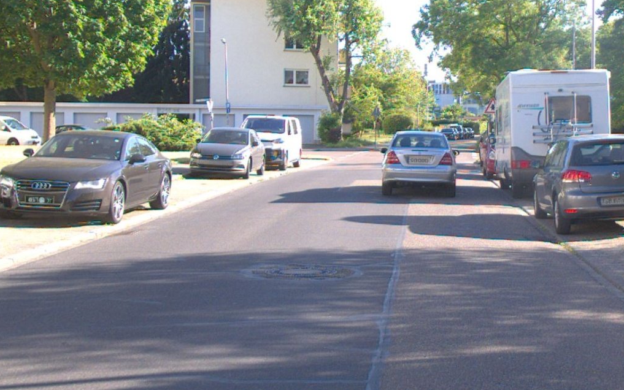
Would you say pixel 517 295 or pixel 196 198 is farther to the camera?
pixel 196 198

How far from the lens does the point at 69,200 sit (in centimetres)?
1586

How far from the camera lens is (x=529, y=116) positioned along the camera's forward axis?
21.3 metres

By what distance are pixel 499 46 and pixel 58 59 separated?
47.6m

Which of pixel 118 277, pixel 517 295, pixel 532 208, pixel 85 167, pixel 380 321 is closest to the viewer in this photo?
pixel 380 321

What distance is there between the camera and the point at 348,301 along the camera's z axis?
29.9ft

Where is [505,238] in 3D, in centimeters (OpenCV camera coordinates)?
(288, 62, 1462)

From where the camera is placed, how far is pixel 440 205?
65.7ft

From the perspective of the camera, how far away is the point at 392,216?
1758 centimetres

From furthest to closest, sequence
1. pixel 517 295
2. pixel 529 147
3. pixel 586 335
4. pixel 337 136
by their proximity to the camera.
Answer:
pixel 337 136, pixel 529 147, pixel 517 295, pixel 586 335

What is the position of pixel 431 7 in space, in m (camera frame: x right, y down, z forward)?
(8.11, -12.26, 66.79)

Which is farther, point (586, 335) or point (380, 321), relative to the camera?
point (380, 321)

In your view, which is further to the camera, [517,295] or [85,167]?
[85,167]

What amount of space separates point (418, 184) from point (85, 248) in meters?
9.43

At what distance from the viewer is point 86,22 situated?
30.6 m

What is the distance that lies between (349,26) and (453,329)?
71557mm

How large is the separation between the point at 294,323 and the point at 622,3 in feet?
227

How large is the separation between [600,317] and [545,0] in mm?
65109

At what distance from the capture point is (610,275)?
11016 millimetres

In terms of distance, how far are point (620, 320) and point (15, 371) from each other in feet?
15.6

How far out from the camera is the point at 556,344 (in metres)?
7.26

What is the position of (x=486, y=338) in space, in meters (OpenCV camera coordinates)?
(1.30, 1.02, 7.38)

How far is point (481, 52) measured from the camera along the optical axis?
69.2 meters
